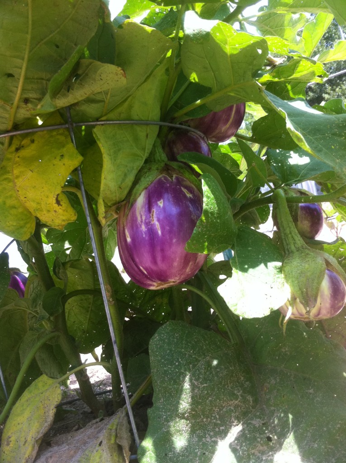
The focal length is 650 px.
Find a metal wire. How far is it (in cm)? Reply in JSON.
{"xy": [102, 287], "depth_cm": 65.9}
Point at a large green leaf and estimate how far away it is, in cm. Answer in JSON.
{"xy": [130, 139], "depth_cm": 66.2}
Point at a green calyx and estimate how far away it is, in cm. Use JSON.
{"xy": [299, 258], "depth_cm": 62.7}
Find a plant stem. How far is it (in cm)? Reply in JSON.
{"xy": [61, 322], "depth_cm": 80.5}
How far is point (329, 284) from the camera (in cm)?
64.0
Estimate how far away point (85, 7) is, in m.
0.590
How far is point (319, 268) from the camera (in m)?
0.612
